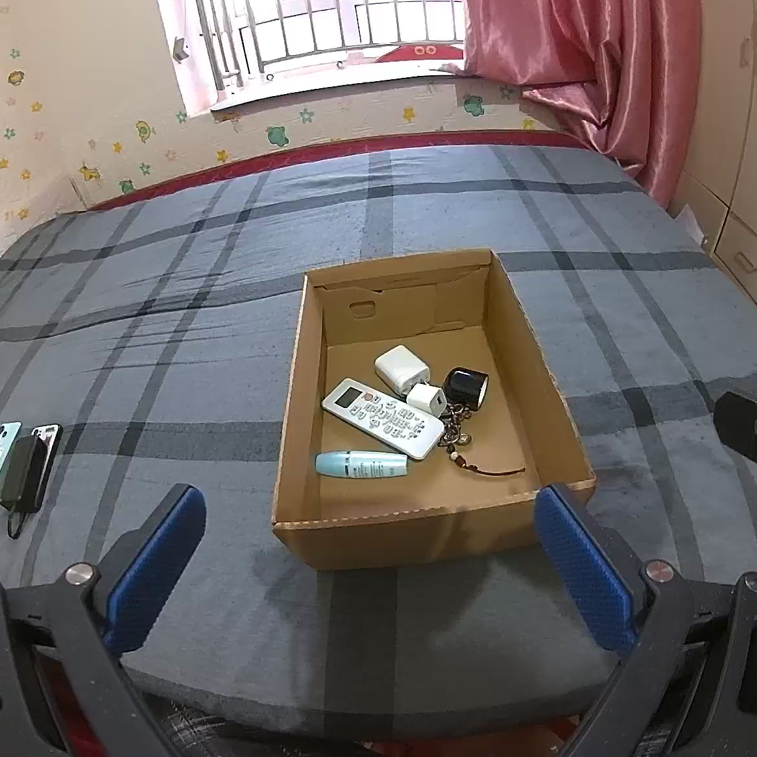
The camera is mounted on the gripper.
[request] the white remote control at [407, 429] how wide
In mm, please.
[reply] About 46 millimetres.
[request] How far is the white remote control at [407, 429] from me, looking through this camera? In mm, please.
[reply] About 385 millimetres from the camera.
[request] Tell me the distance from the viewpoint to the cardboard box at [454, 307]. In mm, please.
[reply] Looks like 476 millimetres.
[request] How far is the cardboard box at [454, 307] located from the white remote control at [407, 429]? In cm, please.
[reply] That's roughly 17.6 centimetres.
